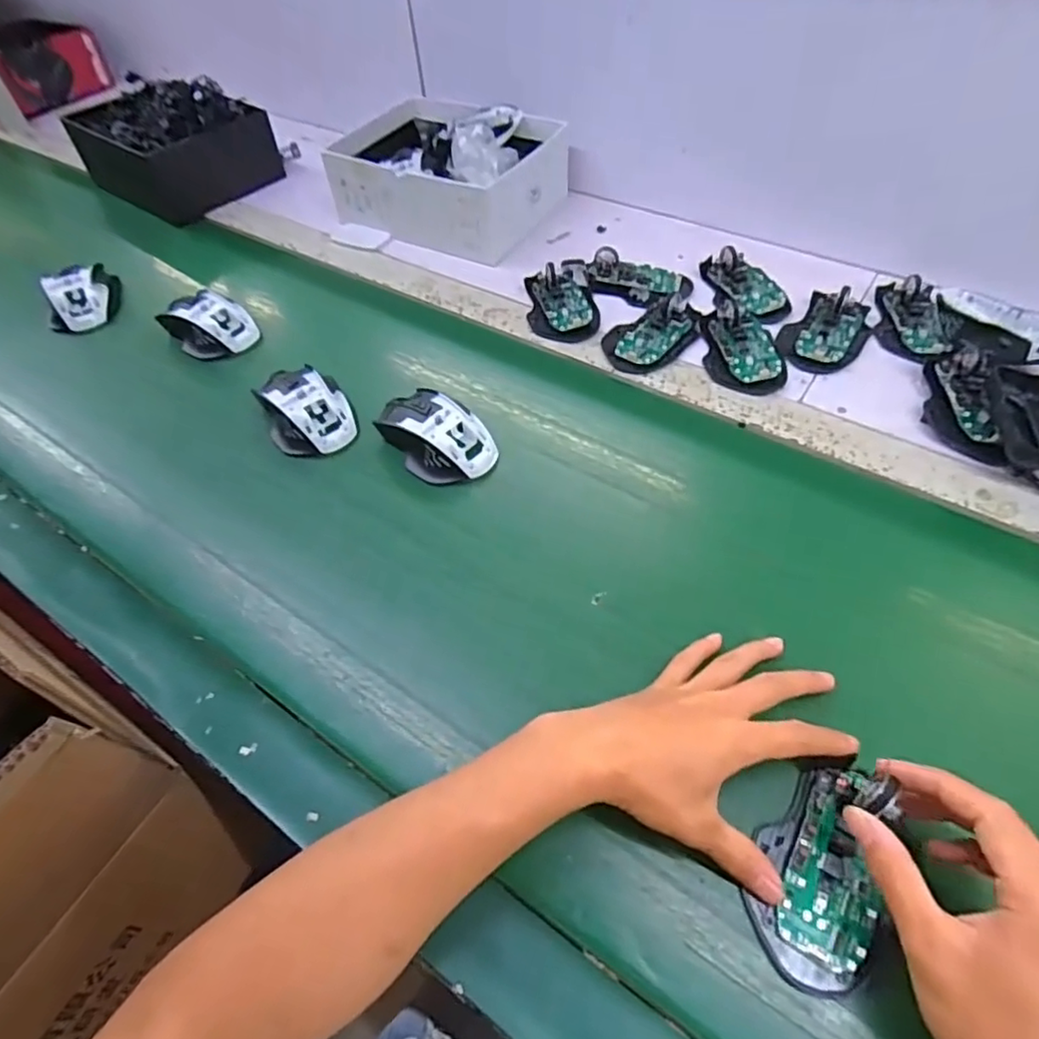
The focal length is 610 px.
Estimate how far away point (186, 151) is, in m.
0.791
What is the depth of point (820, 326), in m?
0.583
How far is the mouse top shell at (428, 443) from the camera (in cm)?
52.8
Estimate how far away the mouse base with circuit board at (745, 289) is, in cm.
64.5
